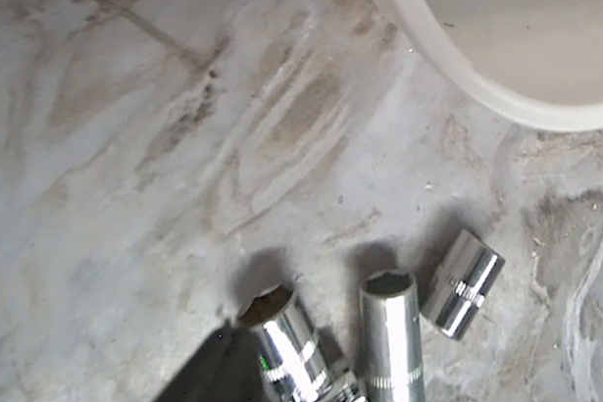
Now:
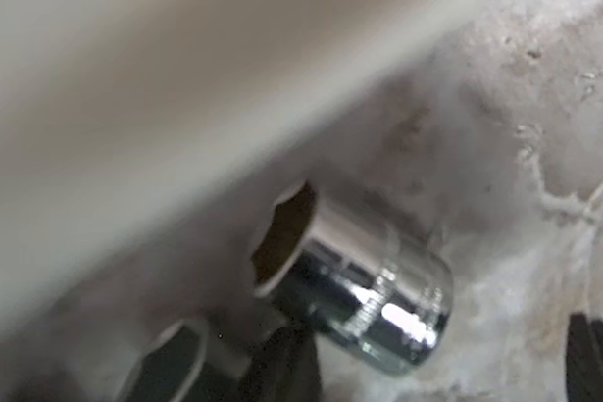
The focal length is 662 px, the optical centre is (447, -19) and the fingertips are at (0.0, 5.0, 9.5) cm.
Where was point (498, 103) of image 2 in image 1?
[532, 223]
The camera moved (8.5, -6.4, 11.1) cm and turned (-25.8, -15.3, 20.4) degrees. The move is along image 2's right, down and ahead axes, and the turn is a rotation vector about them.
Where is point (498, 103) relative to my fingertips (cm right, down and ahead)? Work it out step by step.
In image 1: (532, 223)
Lens distortion: small, but non-square pixels can throw off triangulation
Estimated depth ~ 9.8 cm
Right of the camera = (x - centre x) * depth / focal length = (498 - 447) * 9.8 / 662 = 0.8 cm
Down from the camera = (y - centre y) * depth / focal length = (103 - (-19)) * 9.8 / 662 = 1.8 cm
Offset = (right, down, depth) - fingertips = (0.8, 1.8, 9.8) - (0.0, 5.0, 9.5) = (0.8, -3.2, 0.3) cm
Would the fingertips close on that exact spot? no
